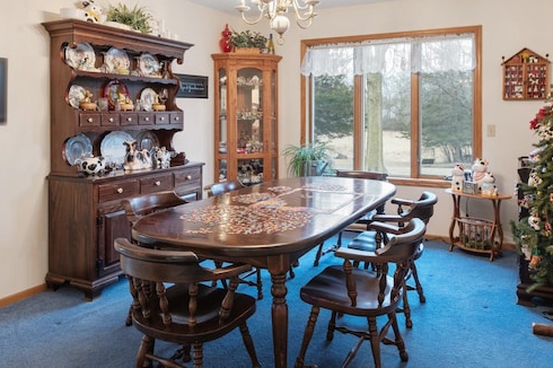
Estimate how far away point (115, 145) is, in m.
3.930
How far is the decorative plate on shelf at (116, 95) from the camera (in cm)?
388.3
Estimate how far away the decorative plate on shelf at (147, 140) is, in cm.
429.7
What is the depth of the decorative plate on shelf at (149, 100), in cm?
425.0
